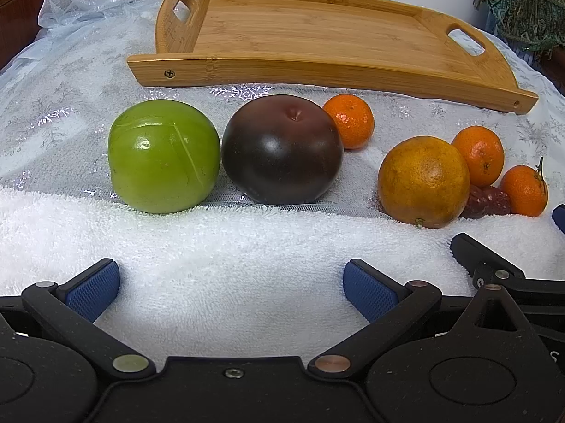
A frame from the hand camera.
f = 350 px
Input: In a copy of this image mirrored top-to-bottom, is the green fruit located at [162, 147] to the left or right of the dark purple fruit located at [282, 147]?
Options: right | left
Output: left
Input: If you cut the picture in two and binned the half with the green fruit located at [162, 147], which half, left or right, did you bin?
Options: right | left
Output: left
